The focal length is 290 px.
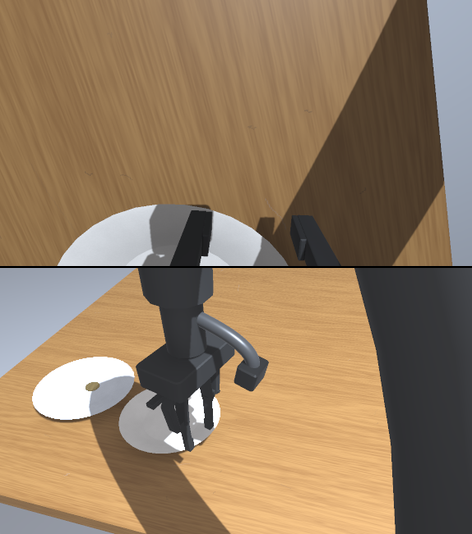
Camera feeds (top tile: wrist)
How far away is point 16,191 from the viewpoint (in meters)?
0.183

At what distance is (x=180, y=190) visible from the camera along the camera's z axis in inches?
7.19

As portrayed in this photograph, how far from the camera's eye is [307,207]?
0.185 metres

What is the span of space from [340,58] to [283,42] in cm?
3.3

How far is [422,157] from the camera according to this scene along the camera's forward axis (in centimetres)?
17.7

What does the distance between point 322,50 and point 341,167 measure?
0.070 meters

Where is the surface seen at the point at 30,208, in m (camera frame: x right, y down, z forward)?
(-0.129, 0.047, 0.186)

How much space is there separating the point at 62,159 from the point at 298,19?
0.524ft

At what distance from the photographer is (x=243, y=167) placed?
0.587 ft

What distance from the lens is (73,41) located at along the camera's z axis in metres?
0.162

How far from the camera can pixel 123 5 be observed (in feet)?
0.515

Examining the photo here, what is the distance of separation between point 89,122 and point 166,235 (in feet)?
0.266

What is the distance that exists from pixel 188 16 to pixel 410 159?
0.154 meters

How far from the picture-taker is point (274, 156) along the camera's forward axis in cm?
17.7

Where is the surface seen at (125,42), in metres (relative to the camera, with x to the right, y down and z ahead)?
(-0.061, -0.050, 0.162)

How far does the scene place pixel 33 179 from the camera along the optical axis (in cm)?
18.1

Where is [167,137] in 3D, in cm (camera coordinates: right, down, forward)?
(-4.1, 0.2, 17.4)
